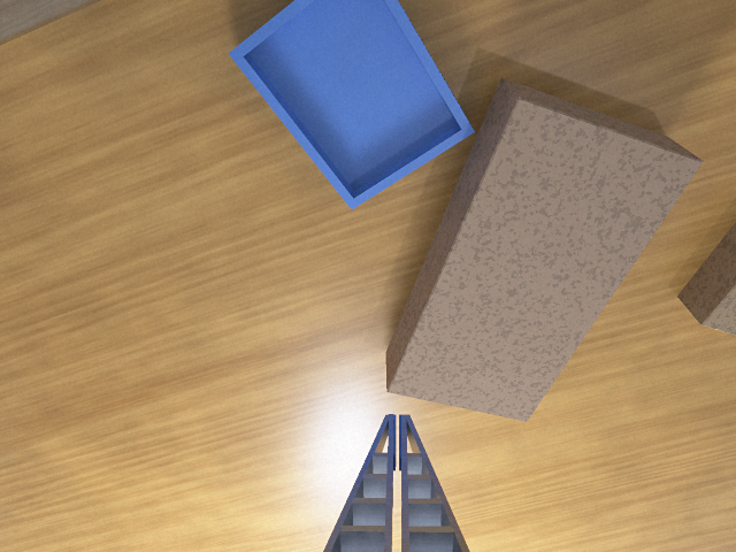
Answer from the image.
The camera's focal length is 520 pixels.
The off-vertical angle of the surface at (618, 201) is 90 deg.
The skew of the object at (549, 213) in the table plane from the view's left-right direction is 73 deg.
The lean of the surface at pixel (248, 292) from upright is 90 deg.
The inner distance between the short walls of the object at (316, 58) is 3.4 inches.
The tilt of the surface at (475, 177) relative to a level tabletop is 89 deg.
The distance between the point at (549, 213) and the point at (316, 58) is 5.4 inches.
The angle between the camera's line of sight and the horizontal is 57 deg.
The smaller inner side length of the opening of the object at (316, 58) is 2.6 inches.
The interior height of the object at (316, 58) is 0.4 inches.
